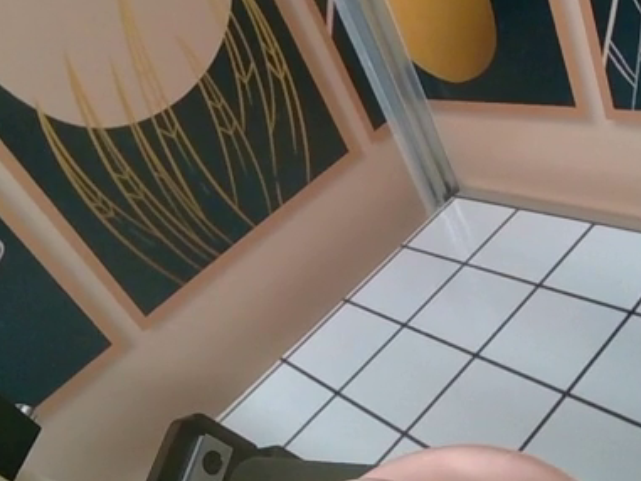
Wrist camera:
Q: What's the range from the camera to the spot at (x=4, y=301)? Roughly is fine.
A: 63 centimeters
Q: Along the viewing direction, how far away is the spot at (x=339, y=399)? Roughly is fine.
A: 64 centimeters
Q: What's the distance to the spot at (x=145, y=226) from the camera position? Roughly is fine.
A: 69 centimeters
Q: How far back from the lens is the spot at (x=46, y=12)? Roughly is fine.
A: 61 centimeters
